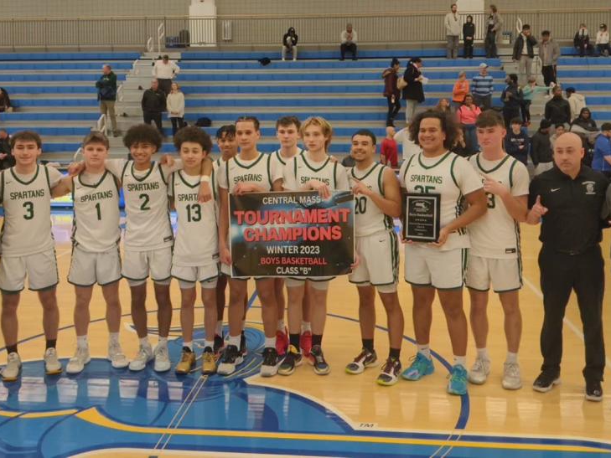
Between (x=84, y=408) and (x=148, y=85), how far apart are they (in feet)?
53.4

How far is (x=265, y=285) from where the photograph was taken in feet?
18.1

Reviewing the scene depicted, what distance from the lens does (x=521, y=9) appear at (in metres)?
23.9

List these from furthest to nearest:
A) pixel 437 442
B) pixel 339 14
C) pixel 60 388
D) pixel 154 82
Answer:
pixel 339 14 > pixel 154 82 > pixel 60 388 > pixel 437 442

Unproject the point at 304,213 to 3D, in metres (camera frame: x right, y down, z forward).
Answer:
(-0.01, -0.10, 5.34)

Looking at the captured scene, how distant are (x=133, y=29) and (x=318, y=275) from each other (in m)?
20.9

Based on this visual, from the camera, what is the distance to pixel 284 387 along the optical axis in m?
5.31

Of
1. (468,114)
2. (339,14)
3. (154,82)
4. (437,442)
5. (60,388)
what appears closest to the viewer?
(437,442)

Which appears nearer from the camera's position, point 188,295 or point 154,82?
point 188,295

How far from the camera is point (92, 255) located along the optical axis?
214 inches

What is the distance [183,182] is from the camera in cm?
545

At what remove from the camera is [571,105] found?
16872mm

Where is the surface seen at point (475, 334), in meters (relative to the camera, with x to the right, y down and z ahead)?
(1.18, 0.73, 5.36)

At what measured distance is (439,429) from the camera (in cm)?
462

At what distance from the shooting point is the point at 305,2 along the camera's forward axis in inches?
957

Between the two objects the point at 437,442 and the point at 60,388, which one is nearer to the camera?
the point at 437,442

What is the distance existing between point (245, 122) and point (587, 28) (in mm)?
20580

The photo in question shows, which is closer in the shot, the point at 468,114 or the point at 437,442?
the point at 437,442

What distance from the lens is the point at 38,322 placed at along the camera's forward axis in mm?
7012

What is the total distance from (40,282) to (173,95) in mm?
12735

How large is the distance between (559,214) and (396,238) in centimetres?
113

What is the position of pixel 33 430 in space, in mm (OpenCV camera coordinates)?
(-1630, 1208, 4585)

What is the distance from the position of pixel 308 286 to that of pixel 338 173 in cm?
89
